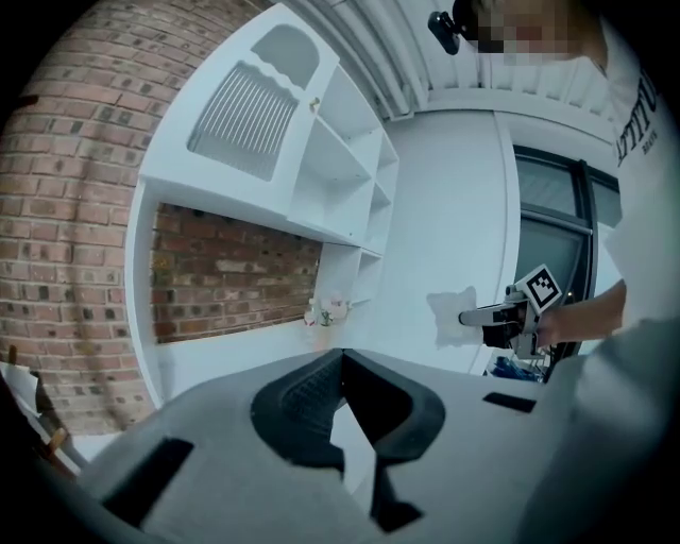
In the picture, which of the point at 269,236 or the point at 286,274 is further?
the point at 286,274

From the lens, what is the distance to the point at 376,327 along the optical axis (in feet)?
4.056

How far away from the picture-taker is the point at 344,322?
730 millimetres

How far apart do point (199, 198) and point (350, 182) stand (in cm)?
64.3

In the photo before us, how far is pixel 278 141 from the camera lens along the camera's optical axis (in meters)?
0.287

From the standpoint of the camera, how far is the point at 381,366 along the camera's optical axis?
0.083m

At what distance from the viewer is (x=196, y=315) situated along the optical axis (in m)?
0.460

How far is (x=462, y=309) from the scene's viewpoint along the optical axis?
265 millimetres

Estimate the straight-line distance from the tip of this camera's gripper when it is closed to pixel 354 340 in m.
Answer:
0.866

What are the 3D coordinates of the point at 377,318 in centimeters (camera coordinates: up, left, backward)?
(-37.7, -30.0, -123.9)

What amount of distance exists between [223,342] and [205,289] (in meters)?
0.206

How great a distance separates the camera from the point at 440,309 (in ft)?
0.945

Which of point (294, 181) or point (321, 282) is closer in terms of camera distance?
point (294, 181)

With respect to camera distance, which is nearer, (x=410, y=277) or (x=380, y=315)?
(x=410, y=277)

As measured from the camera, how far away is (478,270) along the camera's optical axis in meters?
0.877

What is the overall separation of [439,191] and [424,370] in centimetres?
135.4

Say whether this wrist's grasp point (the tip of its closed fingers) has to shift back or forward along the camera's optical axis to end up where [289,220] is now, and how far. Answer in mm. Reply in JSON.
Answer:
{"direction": "forward", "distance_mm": 268}

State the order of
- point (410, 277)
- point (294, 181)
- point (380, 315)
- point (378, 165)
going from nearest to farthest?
point (294, 181) < point (378, 165) < point (410, 277) < point (380, 315)

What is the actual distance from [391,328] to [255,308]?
967mm

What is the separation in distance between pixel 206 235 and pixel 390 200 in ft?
3.023

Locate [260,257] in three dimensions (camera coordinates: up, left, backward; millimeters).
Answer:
(58, 339, -645)

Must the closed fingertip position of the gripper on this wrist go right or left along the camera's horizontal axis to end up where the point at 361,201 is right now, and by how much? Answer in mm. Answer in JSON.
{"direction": "right", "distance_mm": 89}

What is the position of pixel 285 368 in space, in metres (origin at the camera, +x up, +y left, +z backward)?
(-0.054, 0.030, -0.079)

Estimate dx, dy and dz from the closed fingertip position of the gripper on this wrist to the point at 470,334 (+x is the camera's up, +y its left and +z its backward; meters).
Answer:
(-0.068, -0.243, -0.139)

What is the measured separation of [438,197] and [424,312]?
86.6 centimetres

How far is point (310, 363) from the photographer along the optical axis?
85 mm

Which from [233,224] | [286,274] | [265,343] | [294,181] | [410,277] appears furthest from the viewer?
[410,277]
